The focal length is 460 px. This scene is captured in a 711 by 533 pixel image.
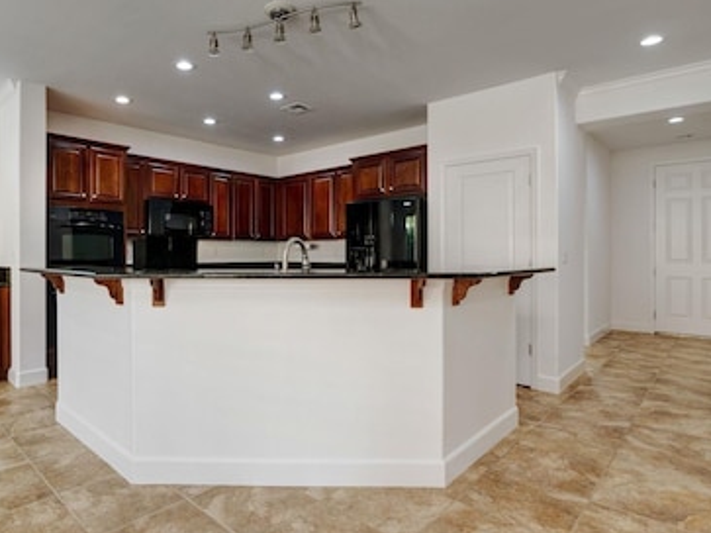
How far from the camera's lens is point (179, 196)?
17.0 ft

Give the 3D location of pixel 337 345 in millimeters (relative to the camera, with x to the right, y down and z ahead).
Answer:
(-123, 392, 2296)

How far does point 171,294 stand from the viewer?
2.18 metres

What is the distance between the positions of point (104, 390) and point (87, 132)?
340cm

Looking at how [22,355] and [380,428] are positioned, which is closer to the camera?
[380,428]

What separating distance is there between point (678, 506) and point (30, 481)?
10.1 feet

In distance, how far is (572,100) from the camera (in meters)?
4.48

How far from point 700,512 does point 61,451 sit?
320 centimetres

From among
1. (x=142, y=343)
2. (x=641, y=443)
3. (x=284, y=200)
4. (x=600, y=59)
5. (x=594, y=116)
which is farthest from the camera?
(x=284, y=200)

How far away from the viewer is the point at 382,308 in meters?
2.33

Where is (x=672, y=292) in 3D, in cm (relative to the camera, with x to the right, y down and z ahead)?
(392, 33, 689)

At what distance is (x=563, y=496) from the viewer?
2413 mm

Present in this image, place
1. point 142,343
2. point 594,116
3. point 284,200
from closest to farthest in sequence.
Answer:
1. point 142,343
2. point 594,116
3. point 284,200

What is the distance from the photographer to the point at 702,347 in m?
6.21

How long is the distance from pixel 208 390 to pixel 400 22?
2497mm

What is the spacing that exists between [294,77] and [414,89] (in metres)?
1.11

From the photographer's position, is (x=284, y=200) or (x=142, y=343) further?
(x=284, y=200)

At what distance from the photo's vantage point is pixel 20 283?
3423 mm

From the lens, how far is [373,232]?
5.15m

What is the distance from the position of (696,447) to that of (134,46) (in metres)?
4.35

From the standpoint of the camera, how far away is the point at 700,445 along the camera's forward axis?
3.18 meters

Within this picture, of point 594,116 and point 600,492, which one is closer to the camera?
point 600,492

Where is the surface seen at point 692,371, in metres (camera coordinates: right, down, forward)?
(3.02, 0.97, 5.05)
